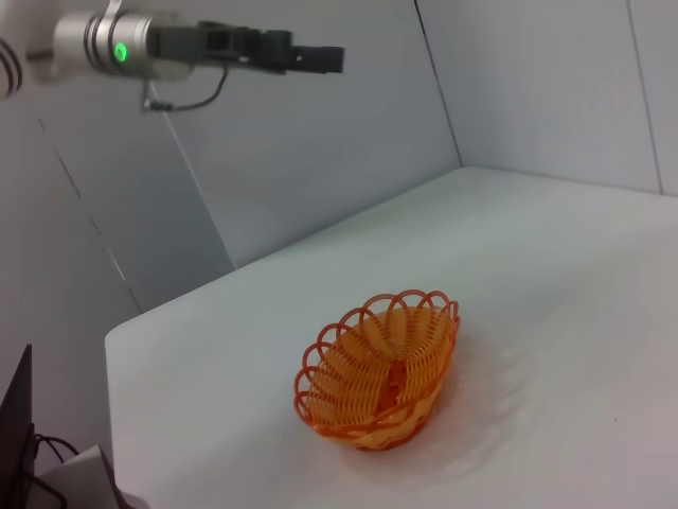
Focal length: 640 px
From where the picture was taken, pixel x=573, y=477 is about 417 mm away.
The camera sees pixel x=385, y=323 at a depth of 621 mm.
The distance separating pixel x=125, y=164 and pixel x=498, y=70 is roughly 700 mm.
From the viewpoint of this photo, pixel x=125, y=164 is 1204 mm away.
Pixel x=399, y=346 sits 609 mm from the camera.
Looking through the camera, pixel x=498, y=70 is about 895 mm away.
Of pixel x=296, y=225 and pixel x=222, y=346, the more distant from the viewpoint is pixel x=296, y=225.
